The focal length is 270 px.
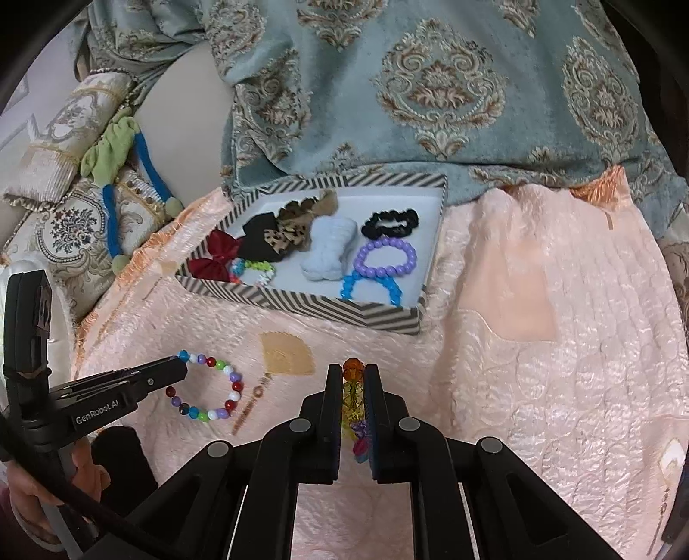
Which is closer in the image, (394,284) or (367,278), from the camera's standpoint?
(394,284)

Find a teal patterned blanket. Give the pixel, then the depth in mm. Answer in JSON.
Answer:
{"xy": [431, 86], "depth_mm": 294}

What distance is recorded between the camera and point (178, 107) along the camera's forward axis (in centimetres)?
46.7

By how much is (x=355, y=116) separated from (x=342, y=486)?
48.9 cm

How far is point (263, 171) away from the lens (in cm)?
48.2

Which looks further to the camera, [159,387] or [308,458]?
[159,387]

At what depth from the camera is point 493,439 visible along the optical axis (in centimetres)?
6.6

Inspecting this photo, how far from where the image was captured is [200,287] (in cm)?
30.1

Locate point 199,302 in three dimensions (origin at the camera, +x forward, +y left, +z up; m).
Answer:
(0.313, 0.195, 0.004)

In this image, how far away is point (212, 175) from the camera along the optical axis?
0.618m

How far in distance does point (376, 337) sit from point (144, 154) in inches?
38.19

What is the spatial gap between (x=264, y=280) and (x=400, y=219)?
0.178m

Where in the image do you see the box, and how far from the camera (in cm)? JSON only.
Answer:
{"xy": [310, 306], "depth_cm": 22.8}

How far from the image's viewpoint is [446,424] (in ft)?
0.461

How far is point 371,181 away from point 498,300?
0.821 ft

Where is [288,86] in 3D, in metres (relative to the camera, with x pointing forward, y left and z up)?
(0.384, 0.116, 0.434)

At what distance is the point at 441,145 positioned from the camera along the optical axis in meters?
0.337

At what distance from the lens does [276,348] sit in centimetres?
23.3

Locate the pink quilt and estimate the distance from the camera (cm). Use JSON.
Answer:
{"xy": [538, 345], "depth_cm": 16.3}

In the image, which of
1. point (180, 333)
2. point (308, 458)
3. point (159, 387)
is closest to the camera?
point (308, 458)
